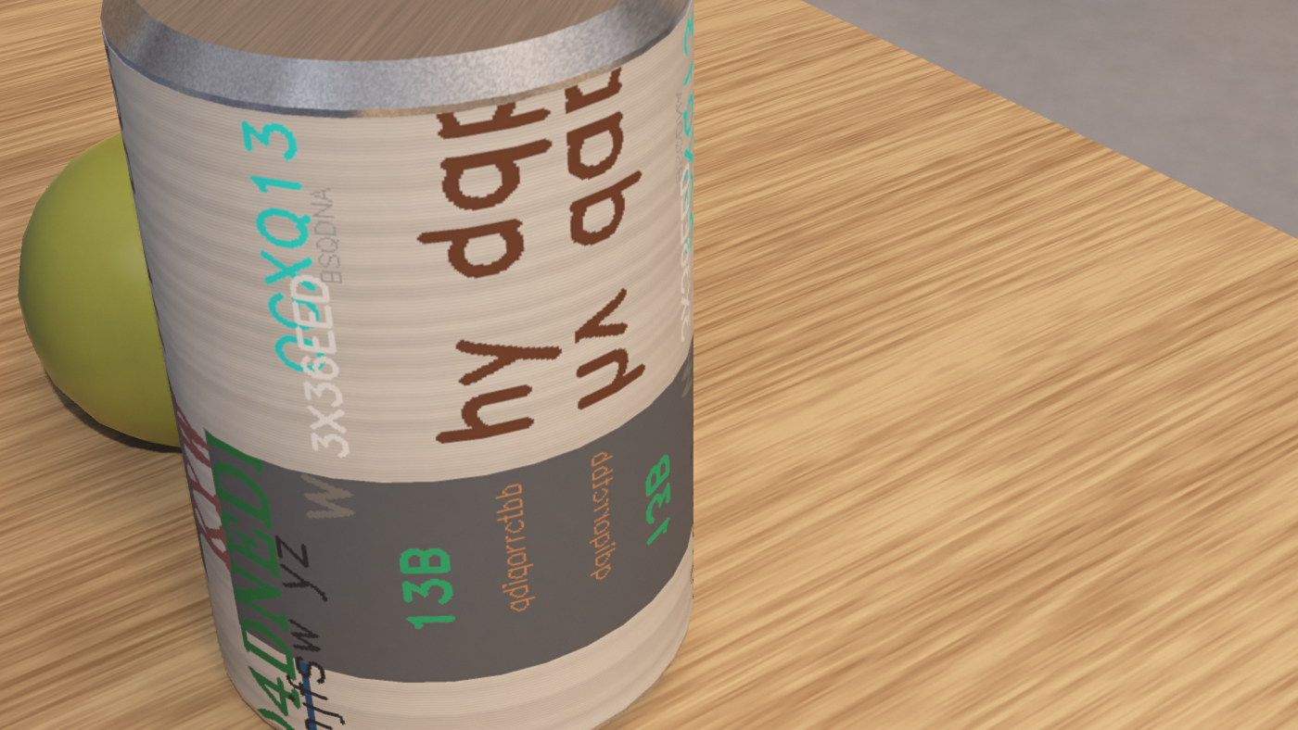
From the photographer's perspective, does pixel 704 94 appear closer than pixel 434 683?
No

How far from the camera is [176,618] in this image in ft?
0.955

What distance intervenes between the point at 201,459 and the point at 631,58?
0.082 metres

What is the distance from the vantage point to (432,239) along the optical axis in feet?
0.690

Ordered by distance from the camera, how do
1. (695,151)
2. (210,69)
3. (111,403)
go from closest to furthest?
(210,69) < (111,403) < (695,151)

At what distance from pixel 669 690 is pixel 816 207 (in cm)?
15.5

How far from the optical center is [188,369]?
23.6cm

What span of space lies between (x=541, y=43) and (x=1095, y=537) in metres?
0.146

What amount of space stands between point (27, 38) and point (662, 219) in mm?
311

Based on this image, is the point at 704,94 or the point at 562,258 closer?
the point at 562,258

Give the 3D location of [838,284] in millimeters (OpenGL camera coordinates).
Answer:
(39, 16, -374)

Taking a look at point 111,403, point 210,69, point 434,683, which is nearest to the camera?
point 210,69

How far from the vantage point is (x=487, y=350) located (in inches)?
8.68

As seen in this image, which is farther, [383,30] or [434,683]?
[434,683]

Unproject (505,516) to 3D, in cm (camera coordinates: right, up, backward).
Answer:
(-1.8, -1.9, -23.5)

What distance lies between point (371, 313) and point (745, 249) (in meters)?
0.180

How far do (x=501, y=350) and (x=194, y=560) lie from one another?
10.6 centimetres

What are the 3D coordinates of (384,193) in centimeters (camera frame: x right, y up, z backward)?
(-3.0, 1.9, -20.7)

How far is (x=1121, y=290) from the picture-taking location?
0.371 m

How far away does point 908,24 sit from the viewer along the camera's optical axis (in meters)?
2.153

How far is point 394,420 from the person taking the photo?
224 mm

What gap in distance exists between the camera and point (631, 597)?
0.841 feet

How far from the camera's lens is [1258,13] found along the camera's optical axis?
2167 millimetres
